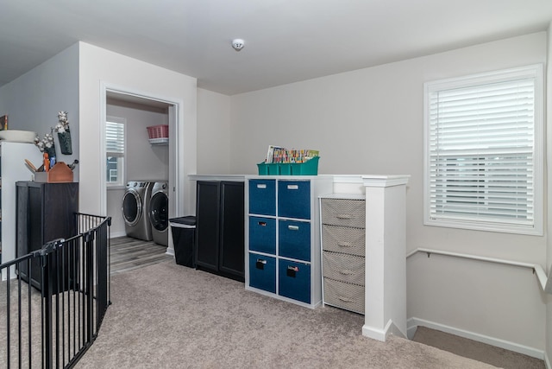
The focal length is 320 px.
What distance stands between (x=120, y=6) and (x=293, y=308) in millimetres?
2811

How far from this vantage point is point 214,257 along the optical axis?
3555mm

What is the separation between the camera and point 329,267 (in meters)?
2.75

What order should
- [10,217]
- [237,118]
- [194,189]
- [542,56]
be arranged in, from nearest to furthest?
[542,56] < [10,217] < [194,189] < [237,118]

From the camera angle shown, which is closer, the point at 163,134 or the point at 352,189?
the point at 352,189

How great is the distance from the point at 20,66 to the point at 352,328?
485cm

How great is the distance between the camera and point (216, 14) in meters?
2.62

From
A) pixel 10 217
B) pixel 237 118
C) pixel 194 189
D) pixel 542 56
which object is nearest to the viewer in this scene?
pixel 542 56

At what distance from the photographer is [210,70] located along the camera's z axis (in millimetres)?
4059

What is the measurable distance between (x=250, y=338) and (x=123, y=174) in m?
4.47

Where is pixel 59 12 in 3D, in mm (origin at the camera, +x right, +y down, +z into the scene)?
(-1776, -1406, 2633)

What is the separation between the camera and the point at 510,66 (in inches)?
120

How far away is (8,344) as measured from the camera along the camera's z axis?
4.35ft

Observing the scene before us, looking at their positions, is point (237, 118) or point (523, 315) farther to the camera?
point (237, 118)

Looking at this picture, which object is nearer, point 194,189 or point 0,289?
point 0,289

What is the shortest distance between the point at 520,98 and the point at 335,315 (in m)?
2.65

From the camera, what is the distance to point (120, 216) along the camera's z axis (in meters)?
5.70

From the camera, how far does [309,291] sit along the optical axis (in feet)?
8.90

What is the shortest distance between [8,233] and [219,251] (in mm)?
2270

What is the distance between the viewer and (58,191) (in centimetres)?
303

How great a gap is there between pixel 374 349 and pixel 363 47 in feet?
9.11

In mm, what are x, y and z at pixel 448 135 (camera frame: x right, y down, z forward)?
(1830, -520, 3402)

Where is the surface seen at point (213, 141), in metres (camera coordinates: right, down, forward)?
(-1.00, -0.69, 5.15)
